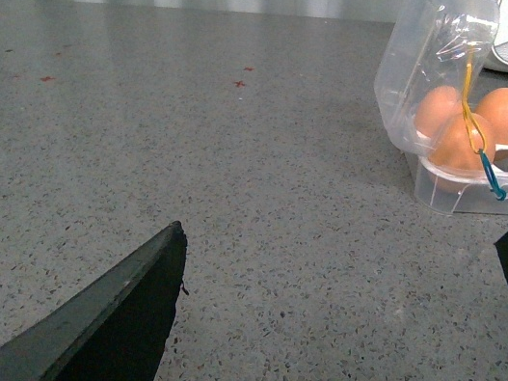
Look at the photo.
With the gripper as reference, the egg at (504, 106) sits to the right.
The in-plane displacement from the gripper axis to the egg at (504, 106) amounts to 137 millimeters to the right and 41 millimeters down.
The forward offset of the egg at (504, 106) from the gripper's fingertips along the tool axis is 186 millimeters.
